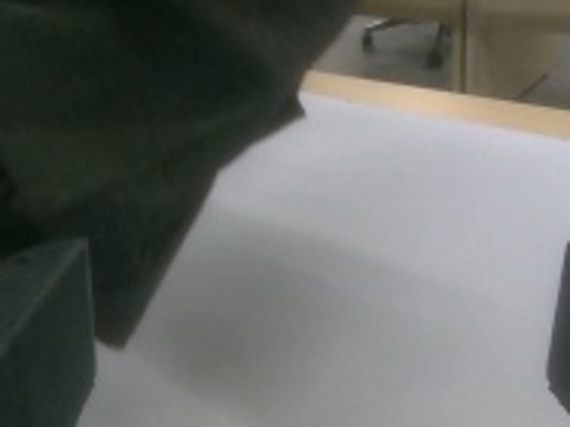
<question>What's the depth of the surface at [309, 361] in this frame (m)? Tell me briefly.</question>
<answer>Depth: 0.336 m.</answer>
<question>What's the camera's distance to the surface at [32, 53] (m)? Answer in a sentence.</question>
<answer>It's about 0.200 m away.</answer>
<question>Which one is less deep in the scene, the surface at [288, 32] or the surface at [285, 388]? Answer in a sentence.</question>
<answer>The surface at [288, 32] is nearer.</answer>
<question>depth of the surface at [120, 379]
Answer in m. Answer in a sentence.</question>
<answer>The surface at [120, 379] sits about 0.340 m away.</answer>
<question>farther from camera: the surface at [464, 102] than the surface at [327, 266]?</question>
<answer>Yes</answer>
<question>How far does the surface at [309, 361] sit from the surface at [327, 266] (m)? Tell me briefly.</question>
<answer>Roughly 0.080 m.</answer>
